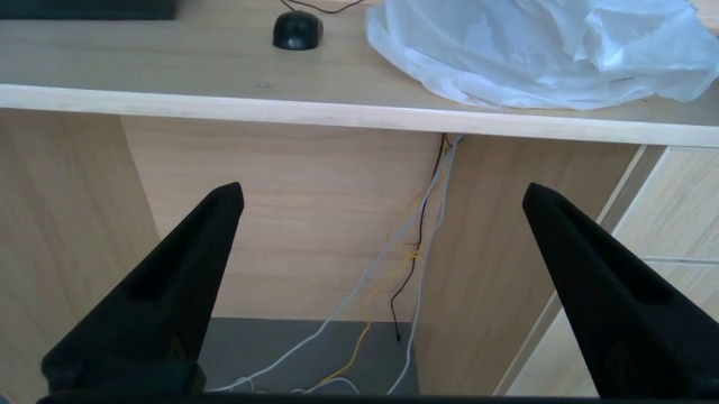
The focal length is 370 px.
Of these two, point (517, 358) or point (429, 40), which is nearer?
point (429, 40)

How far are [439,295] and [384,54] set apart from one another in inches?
26.60

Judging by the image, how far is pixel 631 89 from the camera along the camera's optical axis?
259mm

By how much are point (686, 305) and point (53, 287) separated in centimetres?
80.3

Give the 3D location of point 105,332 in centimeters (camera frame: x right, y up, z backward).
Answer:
(-4.9, -2.4, -6.9)

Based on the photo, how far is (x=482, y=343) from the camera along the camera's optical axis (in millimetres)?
639

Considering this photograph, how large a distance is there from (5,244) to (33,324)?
14.7 centimetres

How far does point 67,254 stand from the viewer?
0.630 meters

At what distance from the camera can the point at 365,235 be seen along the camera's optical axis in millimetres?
962

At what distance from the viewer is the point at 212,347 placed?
110.6 centimetres

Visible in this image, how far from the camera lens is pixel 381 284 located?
1061 millimetres

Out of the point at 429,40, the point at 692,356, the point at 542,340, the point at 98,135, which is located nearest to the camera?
the point at 692,356

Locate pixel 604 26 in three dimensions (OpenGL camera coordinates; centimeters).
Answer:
(15.3, 11.3, -21.8)

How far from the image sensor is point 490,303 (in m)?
0.611

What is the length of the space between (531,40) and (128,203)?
82.8 cm

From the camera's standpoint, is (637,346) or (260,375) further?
(260,375)

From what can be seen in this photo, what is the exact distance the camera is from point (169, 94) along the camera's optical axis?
0.243 m

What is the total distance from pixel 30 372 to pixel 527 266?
2.583 feet

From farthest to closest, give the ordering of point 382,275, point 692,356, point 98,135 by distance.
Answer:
point 382,275
point 98,135
point 692,356

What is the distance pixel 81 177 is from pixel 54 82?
48.8 centimetres

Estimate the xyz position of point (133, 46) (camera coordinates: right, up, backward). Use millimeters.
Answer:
(-223, 163, -354)

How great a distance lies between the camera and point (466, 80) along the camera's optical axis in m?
0.277

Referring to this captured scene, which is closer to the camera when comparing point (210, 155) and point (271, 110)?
point (271, 110)
